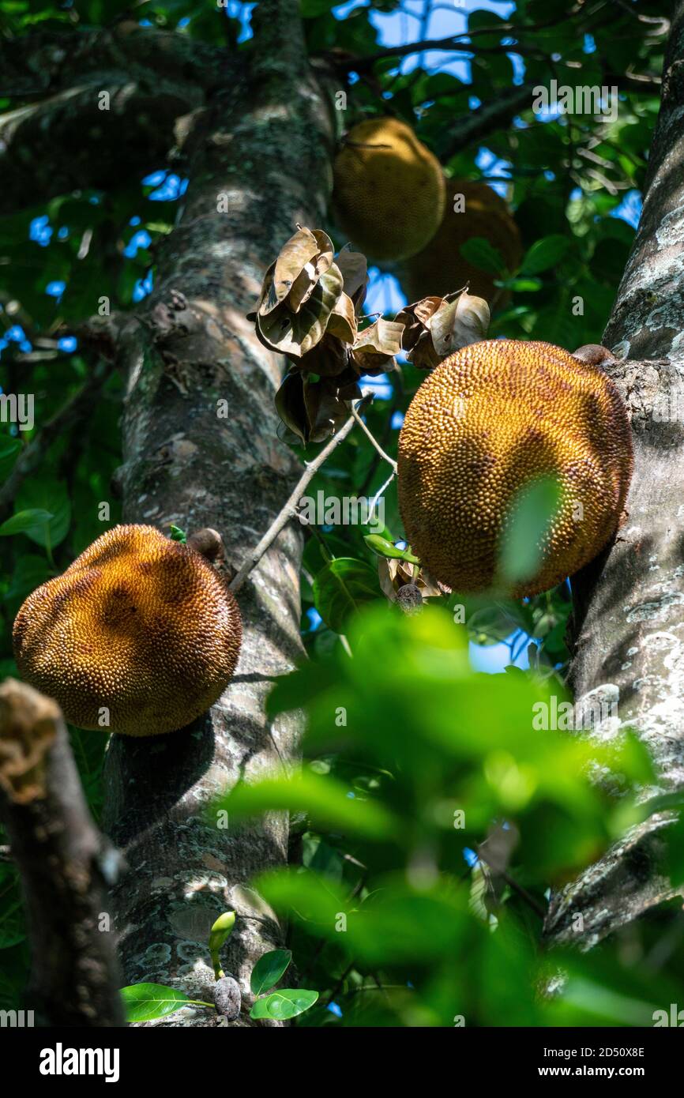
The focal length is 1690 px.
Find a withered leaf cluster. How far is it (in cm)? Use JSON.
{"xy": [336, 337], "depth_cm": 222.1}
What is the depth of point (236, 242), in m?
2.76
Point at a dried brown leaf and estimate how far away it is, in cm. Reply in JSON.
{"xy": [304, 321], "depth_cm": 221.2}
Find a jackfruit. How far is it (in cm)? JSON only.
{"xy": [507, 451], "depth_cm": 182.5}
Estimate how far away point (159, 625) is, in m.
2.05
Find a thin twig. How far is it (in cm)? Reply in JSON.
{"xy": [295, 500], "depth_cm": 218.4}
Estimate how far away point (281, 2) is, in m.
3.29
